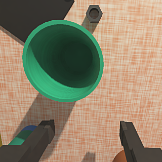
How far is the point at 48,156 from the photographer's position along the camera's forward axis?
25.7 cm

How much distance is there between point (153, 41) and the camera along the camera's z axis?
184mm

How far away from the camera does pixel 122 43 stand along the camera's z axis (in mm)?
191

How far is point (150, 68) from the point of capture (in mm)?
193

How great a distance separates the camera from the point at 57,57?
0.177m

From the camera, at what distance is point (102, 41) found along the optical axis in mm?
195

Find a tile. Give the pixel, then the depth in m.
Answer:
(27, 2), 0.194 m

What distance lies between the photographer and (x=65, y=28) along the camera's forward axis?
4.79 inches

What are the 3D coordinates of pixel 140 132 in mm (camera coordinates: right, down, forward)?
(107, 93, 220)

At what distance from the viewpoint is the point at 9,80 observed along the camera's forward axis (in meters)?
0.229

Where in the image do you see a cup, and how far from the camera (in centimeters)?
[62, 60], 19.6 centimeters

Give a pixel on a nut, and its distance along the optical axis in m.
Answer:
(92,9), 0.181 m

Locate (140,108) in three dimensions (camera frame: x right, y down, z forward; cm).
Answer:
(10.2, 4.7, 21.0)
